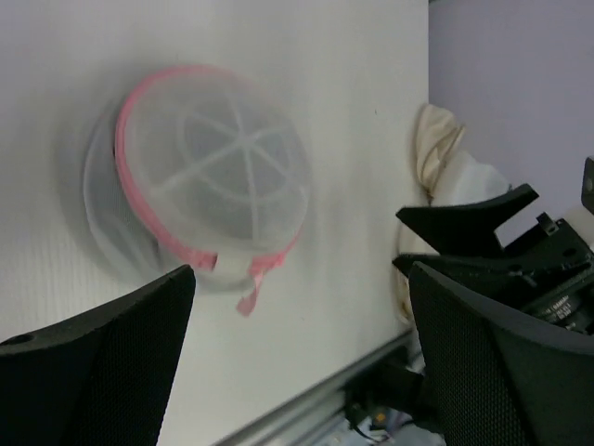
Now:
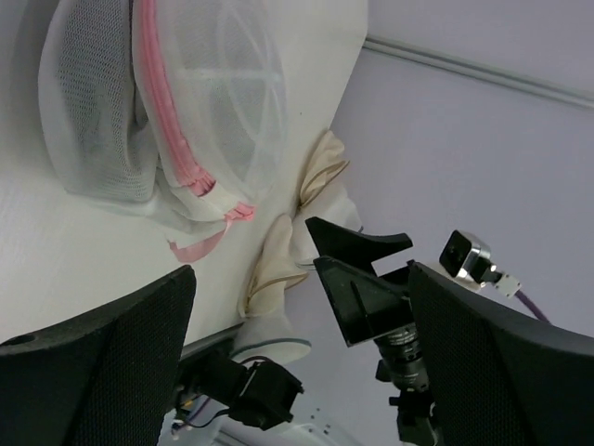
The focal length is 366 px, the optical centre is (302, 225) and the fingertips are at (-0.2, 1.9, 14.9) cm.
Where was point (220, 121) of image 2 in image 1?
[203, 205]
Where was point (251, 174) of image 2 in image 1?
[259, 227]
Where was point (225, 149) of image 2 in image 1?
[215, 224]
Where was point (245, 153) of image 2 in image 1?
[242, 216]
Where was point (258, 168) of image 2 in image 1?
[265, 219]
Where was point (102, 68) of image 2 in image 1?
[116, 211]
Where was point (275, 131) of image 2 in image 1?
[273, 179]
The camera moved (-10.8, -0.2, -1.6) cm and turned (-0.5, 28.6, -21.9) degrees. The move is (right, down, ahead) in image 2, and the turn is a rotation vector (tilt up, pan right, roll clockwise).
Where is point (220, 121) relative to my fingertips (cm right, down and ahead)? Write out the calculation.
In image 1: (203, 205)
Lens distortion: small
With the camera's turn undone = (203, 205) rotated by (0.5, -28.6, 21.9) degrees = (-19, 105)
Parallax in x = -19 − 220 = -239 px
Pixels from centre = -19 − 302 = -321 px
Depth = (focal length × move right − pixels from centre × move ahead) ÷ parallax = (366 × (-10.8) − (-321) × (-1.6)) ÷ (-239) = (-3952.8 − 513.6) ÷ (-239) = -4466.4 ÷ (-239) = 18.7 cm
Right of the camera = (x − centre x) × depth ÷ focal length = (220 − 302) × 18.7 ÷ 366 = -4.2 cm
Down from the camera = (y − centre y) × depth ÷ focal length = (121 − 225) × 18.7 ÷ 366 = -5.3 cm
Offset = (right, down, depth) − fingertips = (-4.2, -5.3, 18.7) − (-0.2, 1.9, 14.9) = (-4.0, -7.2, 3.8) cm
Would the fingertips close on that exact spot? no
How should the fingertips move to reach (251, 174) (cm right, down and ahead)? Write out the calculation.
In image 1: (259, 227)
Lens distortion: small
With the camera's turn undone = (259, 227) rotated by (0.5, -28.6, 21.9) degrees = (52, 164)
Parallax in x = 52 − 251 = -199 px
Pixels from centre = 52 − 302 = -250 px
Depth = (focal length × move right − pixels from centre × move ahead) ÷ parallax = (366 × (-10.8) − (-250) × (-1.6)) ÷ (-199) = (-3952.8 − 400) ÷ (-199) = -4352.8 ÷ (-199) = 21.9 cm
Right of the camera = (x − centre x) × depth ÷ focal length = (251 − 302) × 21.9 ÷ 366 = -3.1 cm
Down from the camera = (y − centre y) × depth ÷ focal length = (174 − 225) × 21.9 ÷ 366 = -3.1 cm
Offset = (right, down, depth) − fingertips = (-3.1, -3.1, 21.9) − (-0.2, 1.9, 14.9) = (-2.9, -5.0, 7.0) cm
Would the fingertips close on that exact spot? no
